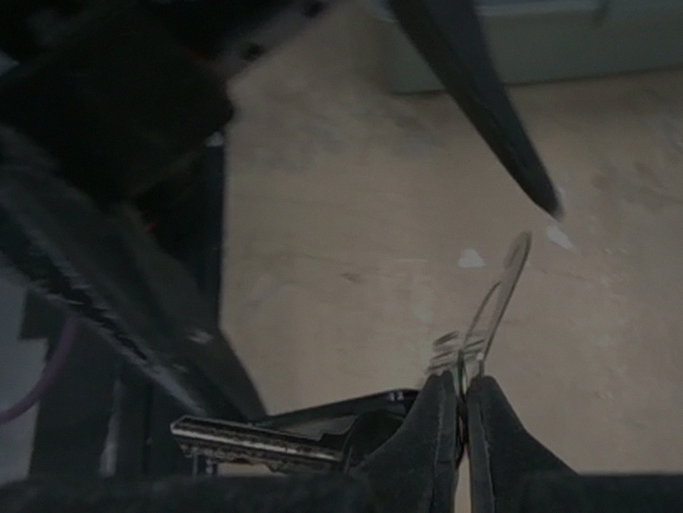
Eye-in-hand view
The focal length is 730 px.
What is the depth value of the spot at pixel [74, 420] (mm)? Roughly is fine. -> 503
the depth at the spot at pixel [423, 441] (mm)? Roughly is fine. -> 96
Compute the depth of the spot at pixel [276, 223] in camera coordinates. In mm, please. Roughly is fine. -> 559
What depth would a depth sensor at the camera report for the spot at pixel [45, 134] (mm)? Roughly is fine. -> 171
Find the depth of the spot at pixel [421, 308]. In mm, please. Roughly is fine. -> 521
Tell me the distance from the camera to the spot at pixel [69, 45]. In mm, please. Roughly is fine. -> 163
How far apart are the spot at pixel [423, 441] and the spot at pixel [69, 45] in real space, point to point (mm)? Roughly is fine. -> 117
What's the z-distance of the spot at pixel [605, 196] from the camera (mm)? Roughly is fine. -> 546
